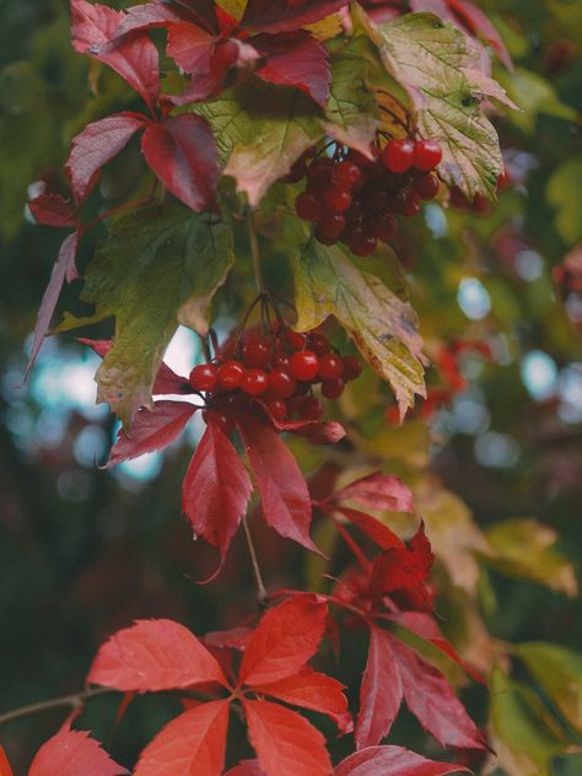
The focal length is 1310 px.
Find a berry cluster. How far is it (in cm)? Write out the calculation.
Pixel: (274, 375)
Endpoints: (190, 384), (361, 365)
Span in the image = √((361 - 190)² + (384 - 365)²) = 172 px
Physical span ≈ 5.9 cm
Depth = focal length · physical span / span in the image = 1310 · 5.9 / 172 = 44.9 cm
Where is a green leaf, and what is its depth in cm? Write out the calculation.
Pixel: (152, 294)
Endpoints: (103, 399), (189, 210)
Span in the image = √((189 - 103)² + (399 - 210)²) = 208 px
Physical span ≈ 7.0 cm
Depth = focal length · physical span / span in the image = 1310 · 7.0 / 208 = 44.1 cm
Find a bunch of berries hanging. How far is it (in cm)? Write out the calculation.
Pixel: (365, 190)
Endpoints: (297, 213), (440, 161)
Span in the image = √((440 - 297)² + (213 - 161)²) = 152 px
Physical span ≈ 5.1 cm
Depth = focal length · physical span / span in the image = 1310 · 5.1 / 152 = 44.0 cm
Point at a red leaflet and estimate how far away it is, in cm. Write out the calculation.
Pixel: (54, 291)
Endpoints: (26, 373), (76, 232)
Span in the image = √((76 - 26)² + (373 - 232)²) = 150 px
Physical span ≈ 4.9 cm
Depth = focal length · physical span / span in the image = 1310 · 4.9 / 150 = 42.8 cm
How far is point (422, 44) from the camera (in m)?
0.44
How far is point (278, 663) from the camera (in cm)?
42.0
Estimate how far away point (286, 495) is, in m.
0.44
